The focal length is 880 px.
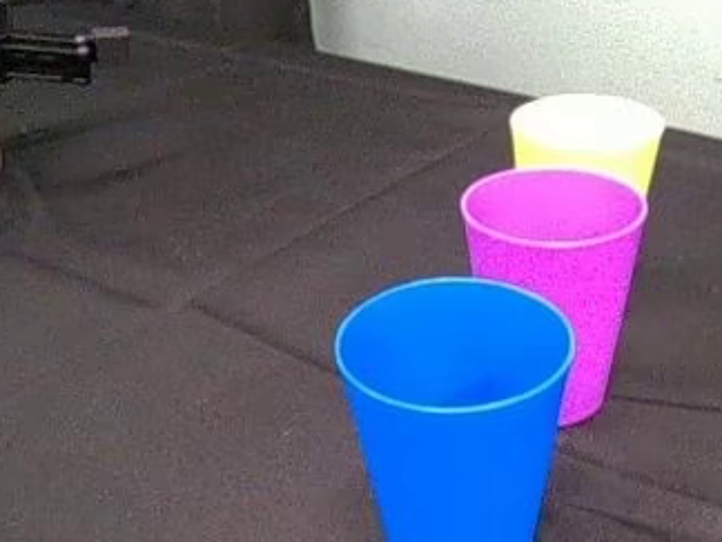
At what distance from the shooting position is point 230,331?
39.6 cm

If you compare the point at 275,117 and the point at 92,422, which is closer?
the point at 92,422

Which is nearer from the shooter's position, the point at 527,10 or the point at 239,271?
the point at 239,271

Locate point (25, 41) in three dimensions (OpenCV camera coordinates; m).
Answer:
(-0.166, -0.113, 0.474)

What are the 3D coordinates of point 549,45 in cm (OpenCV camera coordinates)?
(19.5, -23.0, 91.8)

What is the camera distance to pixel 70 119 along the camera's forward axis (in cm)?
65.6

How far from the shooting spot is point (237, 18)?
1.046m

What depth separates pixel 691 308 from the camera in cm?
38.7

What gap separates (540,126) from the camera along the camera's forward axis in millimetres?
383

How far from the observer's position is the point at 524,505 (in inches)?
9.29

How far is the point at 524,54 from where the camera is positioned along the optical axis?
945mm

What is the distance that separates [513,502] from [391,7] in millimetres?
896

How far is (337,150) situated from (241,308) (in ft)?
0.635

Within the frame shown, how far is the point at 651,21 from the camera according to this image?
831 millimetres

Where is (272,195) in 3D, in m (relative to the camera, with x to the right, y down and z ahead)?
(-0.049, -0.042, 0.523)

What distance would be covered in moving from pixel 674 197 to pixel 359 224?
17.8 centimetres

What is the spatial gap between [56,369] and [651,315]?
10.14 inches

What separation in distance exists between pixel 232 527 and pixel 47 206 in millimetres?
297

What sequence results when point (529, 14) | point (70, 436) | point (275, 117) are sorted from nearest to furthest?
1. point (70, 436)
2. point (275, 117)
3. point (529, 14)

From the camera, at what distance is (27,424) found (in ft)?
1.138

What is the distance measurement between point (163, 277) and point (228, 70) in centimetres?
33.5

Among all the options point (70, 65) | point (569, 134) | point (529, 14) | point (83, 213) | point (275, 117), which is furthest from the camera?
point (529, 14)
